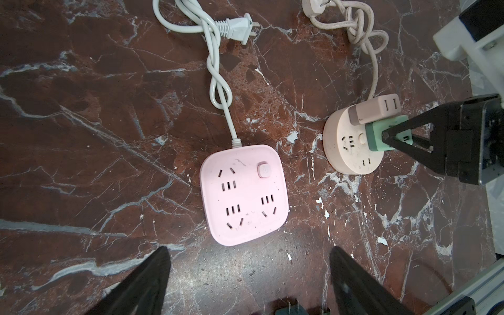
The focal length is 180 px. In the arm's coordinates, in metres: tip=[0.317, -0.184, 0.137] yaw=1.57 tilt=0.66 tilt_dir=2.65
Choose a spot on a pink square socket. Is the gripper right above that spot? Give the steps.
Pink square socket: at (244, 195)
Spot straight below the gripper: (216, 218)
Offset right in the picture ≈ 0.031 m
Offset up in the picture ≈ 0.022 m
Picture right, in the arm's axes = (cos(yaw), sin(yaw)) = (cos(1.57), sin(1.57)) = (0.001, 1.000)
Picture up, in the arm's axes = (-sin(yaw), cos(yaw)) = (-1.000, 0.001)
Move = offset right * picture right + offset up * picture up = 0.031 * (0.001, 1.000) + 0.022 * (-1.000, 0.001) = (-0.022, 0.031) m
Goal = tip + move = (0.317, -0.184) + (-0.022, 0.031) = (0.295, -0.153) m
Length of the move = sqrt((-0.022)^2 + 0.031^2) = 0.038 m
Lined up (within 0.02 m)? 0.038 >= 0.02, so no
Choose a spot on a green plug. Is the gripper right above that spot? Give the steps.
Green plug: at (377, 136)
Spot straight below the gripper: (216, 218)
Offset right in the picture ≈ 0.228 m
Offset up in the picture ≈ 0.095 m
Picture right, in the arm's axes = (cos(yaw), sin(yaw)) = (cos(1.57), sin(1.57)) = (0.001, 1.000)
Picture up, in the arm's axes = (-sin(yaw), cos(yaw)) = (-1.000, 0.001)
Move = offset right * picture right + offset up * picture up = 0.228 * (0.001, 1.000) + 0.095 * (-1.000, 0.001) = (-0.095, 0.228) m
Goal = tip + move = (0.317, -0.184) + (-0.095, 0.228) = (0.222, 0.044) m
Length of the move = sqrt((-0.095)^2 + 0.228^2) = 0.247 m
Lined up (within 0.02 m)? 0.247 >= 0.02, so no
